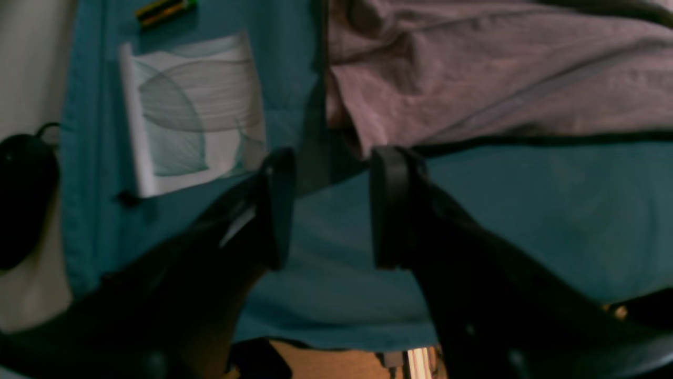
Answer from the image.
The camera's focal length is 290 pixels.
What's the depth to the white card at [196, 112]? Measure in cm.
24 centimeters
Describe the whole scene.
A teal cloth is spread over a surface, with a crumpled pinkish-mauve fabric lying on it at the upper right and a flat, pale, partly see-through rectangular item at the upper left. Two dark gripper fingers reach in from the bottom of the view. A rounded black object sits on a pale surface at the left edge, and some brownish things show beneath the cloth at the bottom.
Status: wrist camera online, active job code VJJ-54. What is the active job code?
VJJ-54
Give me the range from the camera to the spot at [78, 110]. Measure in cm.
22 centimeters
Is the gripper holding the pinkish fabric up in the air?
No, it isn't.
depth of the spot at [362, 148]
Measure in cm.
22 centimeters
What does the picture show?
It shows two dark gripper fingers over a teal cloth that has a crumpled pinkish fabric and a pale rectangular item on it.
